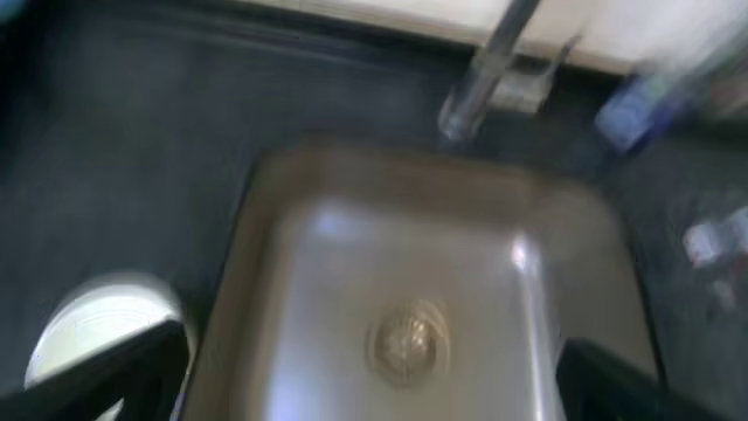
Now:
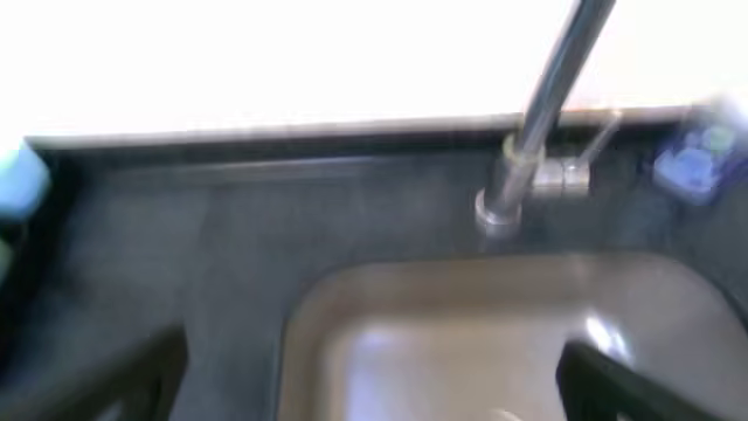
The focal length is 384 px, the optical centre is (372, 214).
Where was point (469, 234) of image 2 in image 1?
[431, 131]
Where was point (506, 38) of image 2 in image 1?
out of view
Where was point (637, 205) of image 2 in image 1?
[579, 140]
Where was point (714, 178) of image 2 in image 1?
[645, 127]
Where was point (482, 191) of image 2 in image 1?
[450, 95]
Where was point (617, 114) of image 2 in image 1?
[583, 53]
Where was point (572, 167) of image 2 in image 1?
[529, 85]
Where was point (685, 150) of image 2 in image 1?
[629, 96]
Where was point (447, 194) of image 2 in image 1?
[419, 95]
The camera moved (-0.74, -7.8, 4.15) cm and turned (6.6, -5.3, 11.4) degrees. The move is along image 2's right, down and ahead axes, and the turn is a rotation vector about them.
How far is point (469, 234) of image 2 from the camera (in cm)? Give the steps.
Match in image 1: (431, 131)
Lens distortion: small
With the camera's turn undone = (431, 131) rotated by (-6.6, 5.3, -11.4) degrees = (453, 162)
Shift in y = 162 - 234 = -72 px
Pixels from centre = 162 - 214 = -52 px
Depth = (focal length * move down - pixels from centre * move ahead) / shift = (384 * (-7.8) - (-52) * 4.15) / (-72) = (-2995.2 - (-215.8)) / (-72) = -2779.4 / (-72) = 38.6 cm
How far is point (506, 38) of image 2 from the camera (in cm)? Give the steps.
Match in image 1: out of view, so can't triangulate
Estimated depth: about 34.1 cm
